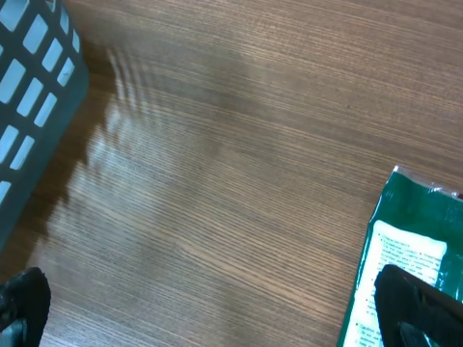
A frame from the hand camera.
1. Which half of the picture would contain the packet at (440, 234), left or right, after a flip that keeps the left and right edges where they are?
right
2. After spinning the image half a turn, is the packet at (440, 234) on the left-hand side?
yes
